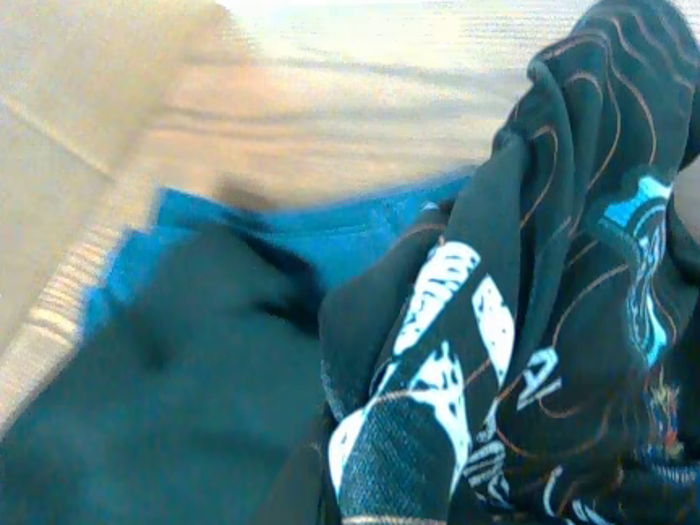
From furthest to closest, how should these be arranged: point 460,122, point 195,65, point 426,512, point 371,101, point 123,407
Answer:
1. point 195,65
2. point 371,101
3. point 460,122
4. point 123,407
5. point 426,512

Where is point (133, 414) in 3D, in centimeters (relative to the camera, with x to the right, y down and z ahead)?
(-10.3, 7.2, 25.5)

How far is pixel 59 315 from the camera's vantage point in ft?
1.39

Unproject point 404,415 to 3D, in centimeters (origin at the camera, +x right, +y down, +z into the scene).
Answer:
(0.8, 2.2, 7.6)

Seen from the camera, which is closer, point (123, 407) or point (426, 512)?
point (426, 512)

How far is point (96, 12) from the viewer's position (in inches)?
17.16

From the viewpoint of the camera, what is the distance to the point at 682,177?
278mm

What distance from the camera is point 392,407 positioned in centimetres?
7.6

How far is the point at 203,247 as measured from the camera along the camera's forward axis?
0.30 m

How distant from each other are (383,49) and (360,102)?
0.05 meters

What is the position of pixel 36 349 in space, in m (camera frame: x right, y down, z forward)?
(-0.243, 0.067, 0.417)

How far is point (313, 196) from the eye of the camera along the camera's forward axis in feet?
1.23

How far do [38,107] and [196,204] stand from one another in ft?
0.60

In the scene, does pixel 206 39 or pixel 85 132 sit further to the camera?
pixel 206 39

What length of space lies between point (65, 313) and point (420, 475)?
1.386 feet

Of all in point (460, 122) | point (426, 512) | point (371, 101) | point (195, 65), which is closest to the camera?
point (426, 512)

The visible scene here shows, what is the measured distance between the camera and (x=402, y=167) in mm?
355

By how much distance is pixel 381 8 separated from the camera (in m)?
0.44

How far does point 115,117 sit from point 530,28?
35.2cm

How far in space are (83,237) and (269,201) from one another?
0.18 m

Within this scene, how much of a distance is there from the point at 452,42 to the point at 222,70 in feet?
0.71

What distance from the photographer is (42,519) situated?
0.25 m

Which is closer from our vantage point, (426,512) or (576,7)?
(426,512)
